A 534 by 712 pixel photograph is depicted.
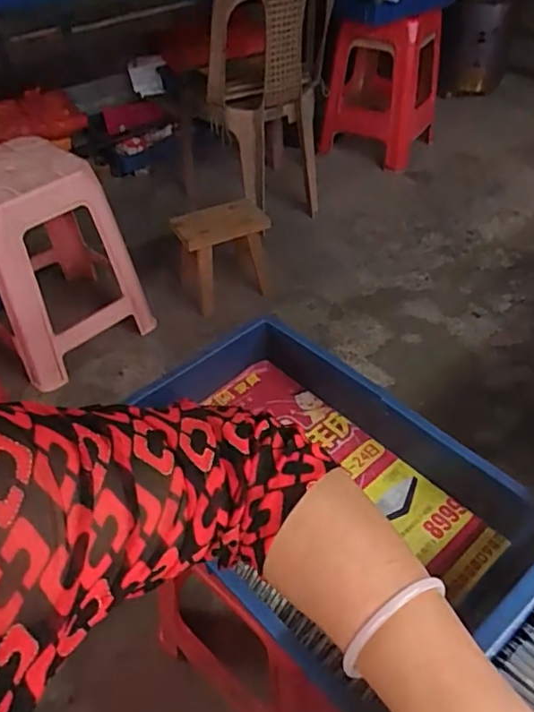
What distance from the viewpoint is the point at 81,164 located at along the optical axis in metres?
1.218

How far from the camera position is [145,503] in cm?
26.0

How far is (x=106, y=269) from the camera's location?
61.92 inches

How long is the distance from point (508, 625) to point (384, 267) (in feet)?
4.669

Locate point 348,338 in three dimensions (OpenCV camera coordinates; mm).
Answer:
(212, -42, 1498)

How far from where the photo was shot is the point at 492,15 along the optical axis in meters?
2.185

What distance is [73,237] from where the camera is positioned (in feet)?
4.897

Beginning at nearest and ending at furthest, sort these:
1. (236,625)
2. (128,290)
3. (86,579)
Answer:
(86,579) → (236,625) → (128,290)

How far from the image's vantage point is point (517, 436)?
1315 millimetres

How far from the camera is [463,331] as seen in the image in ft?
4.957

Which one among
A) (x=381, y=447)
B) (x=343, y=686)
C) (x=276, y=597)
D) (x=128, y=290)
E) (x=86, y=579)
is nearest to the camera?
(x=86, y=579)

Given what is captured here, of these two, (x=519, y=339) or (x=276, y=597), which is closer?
(x=276, y=597)

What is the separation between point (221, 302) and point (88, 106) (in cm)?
86.4

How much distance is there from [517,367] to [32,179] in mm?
1177

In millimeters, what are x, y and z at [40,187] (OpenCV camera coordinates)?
(-443, -327, 1155)

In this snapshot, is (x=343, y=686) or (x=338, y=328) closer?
(x=343, y=686)

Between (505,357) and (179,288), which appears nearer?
(505,357)

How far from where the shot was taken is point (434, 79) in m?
2.134

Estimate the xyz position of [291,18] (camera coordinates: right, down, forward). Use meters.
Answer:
(0.062, -0.848, 1.519)

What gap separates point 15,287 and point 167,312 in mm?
454

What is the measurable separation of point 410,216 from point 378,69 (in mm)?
598

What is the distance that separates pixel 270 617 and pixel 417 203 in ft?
5.354

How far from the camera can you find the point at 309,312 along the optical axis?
159.5 centimetres
